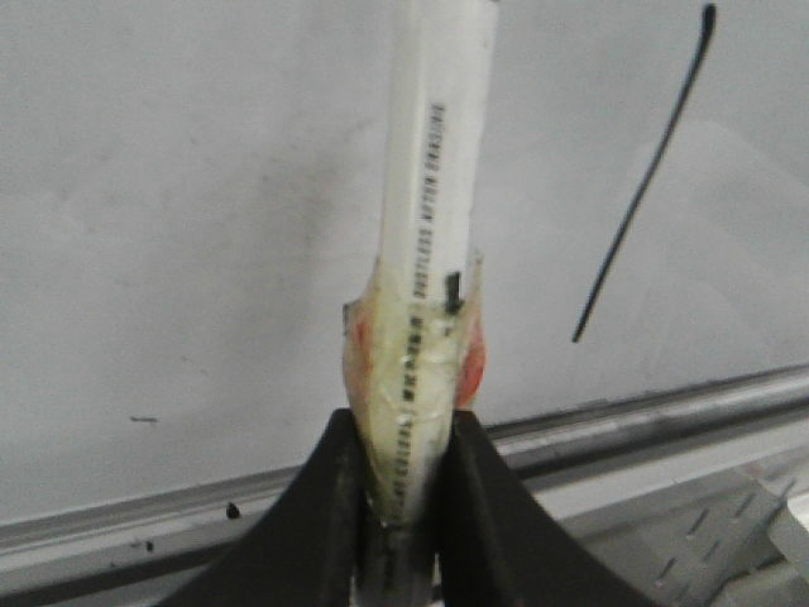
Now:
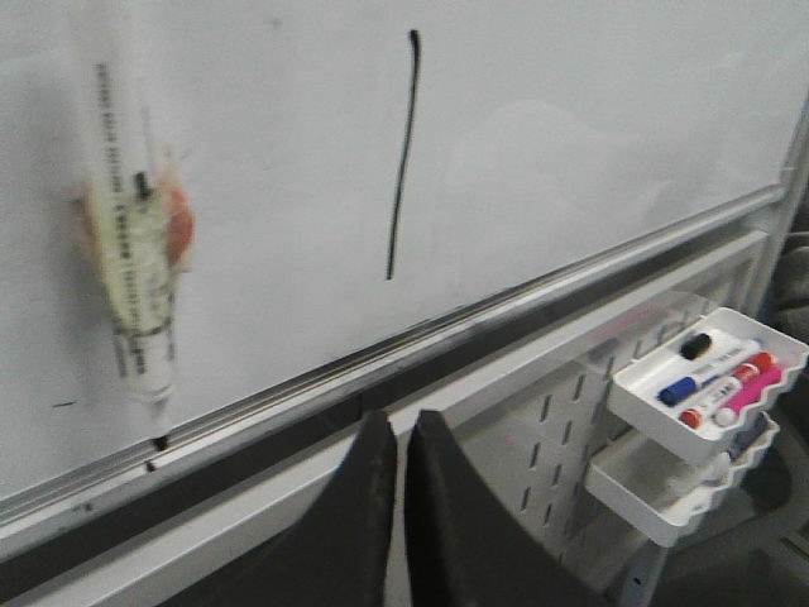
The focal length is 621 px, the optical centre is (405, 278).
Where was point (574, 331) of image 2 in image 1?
[768, 445]
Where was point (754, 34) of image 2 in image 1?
out of view
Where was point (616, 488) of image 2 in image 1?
out of view
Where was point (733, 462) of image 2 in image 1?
out of view
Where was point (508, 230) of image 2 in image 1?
[739, 309]
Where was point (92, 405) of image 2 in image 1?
[178, 429]
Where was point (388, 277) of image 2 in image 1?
[574, 339]
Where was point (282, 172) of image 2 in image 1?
[488, 180]
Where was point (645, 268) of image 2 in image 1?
out of view
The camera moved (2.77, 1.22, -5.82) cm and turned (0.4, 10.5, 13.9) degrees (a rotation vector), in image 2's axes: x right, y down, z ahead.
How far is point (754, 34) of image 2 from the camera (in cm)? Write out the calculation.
In image 1: out of view, so can't triangulate
Depth by eye ≈ 40.9 cm
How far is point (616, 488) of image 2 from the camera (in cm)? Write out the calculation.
In image 1: out of view, so can't triangulate
Depth by eye ≈ 50.9 cm
